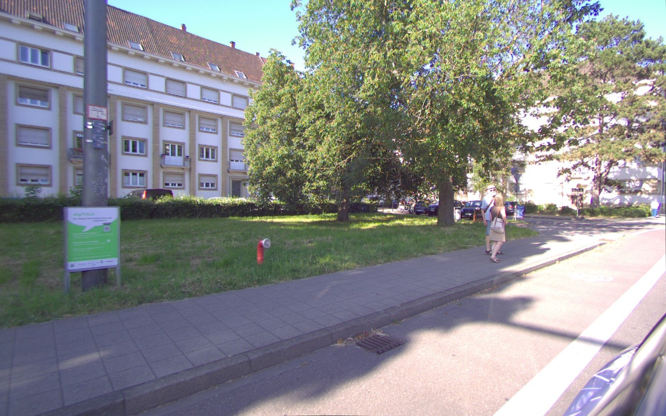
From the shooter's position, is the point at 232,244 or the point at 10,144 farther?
the point at 10,144

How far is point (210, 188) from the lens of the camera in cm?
3875

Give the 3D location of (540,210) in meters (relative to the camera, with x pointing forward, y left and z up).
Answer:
(36.85, -22.71, -0.71)

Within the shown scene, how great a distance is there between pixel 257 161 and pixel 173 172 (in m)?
22.8

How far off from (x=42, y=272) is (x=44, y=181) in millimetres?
29541

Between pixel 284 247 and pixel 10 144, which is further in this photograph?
pixel 10 144

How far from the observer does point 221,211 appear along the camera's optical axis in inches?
873

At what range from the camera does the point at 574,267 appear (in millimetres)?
7896

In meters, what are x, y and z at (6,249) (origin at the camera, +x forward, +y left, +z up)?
(8.30, 7.78, -1.05)

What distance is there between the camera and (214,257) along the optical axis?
7.33 meters

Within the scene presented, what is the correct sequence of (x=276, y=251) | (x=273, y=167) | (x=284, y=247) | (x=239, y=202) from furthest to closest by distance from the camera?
(x=239, y=202) → (x=273, y=167) → (x=284, y=247) → (x=276, y=251)

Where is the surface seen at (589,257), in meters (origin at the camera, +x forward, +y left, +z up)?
(9.32, -7.06, -1.38)

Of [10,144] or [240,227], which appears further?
[10,144]

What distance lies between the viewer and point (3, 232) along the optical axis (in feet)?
37.6

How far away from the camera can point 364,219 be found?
21.0 metres

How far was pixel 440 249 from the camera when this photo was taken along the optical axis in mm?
9217

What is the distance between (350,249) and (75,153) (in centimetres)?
3131

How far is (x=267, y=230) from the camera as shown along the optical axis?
13.0 meters

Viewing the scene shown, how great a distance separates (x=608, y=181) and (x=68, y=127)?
173 feet

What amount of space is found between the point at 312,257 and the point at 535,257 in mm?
5598

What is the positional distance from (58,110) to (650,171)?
6114 centimetres

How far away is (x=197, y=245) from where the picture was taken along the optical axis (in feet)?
30.4

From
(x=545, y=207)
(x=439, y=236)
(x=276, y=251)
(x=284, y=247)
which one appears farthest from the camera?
(x=545, y=207)
